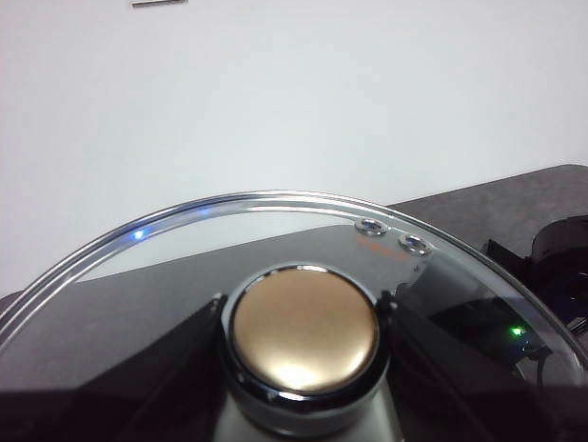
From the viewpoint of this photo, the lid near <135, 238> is 19.1 cm away.
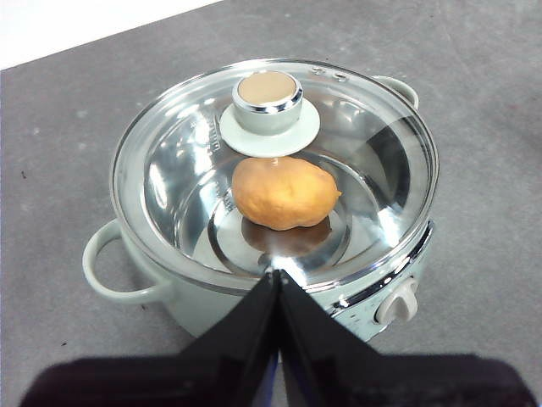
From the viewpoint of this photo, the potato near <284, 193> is 31.6 cm away.
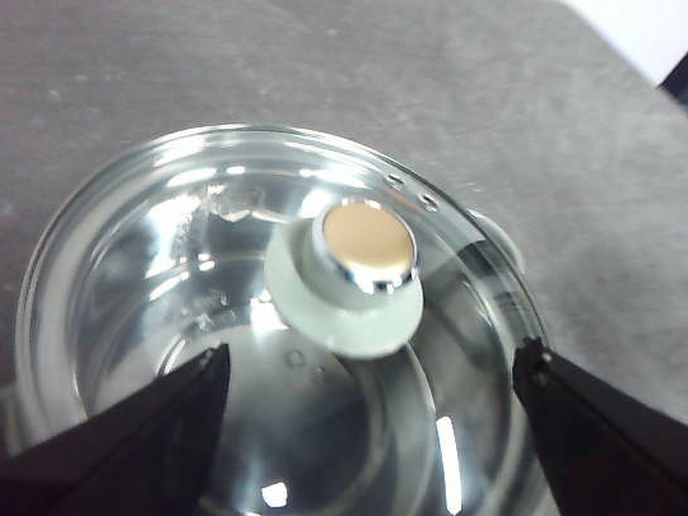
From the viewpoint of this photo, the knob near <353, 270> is 21.9 cm away.
